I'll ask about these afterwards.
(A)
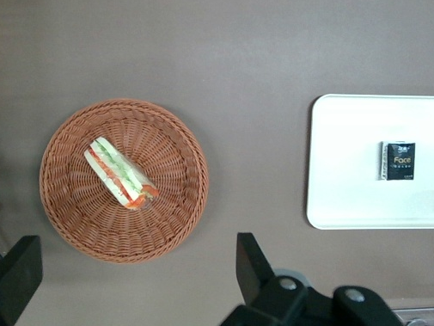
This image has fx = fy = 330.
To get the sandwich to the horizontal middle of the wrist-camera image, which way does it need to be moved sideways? Right.
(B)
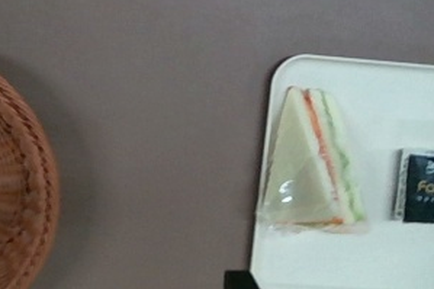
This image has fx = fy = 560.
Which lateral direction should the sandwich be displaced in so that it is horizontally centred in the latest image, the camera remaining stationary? Left.
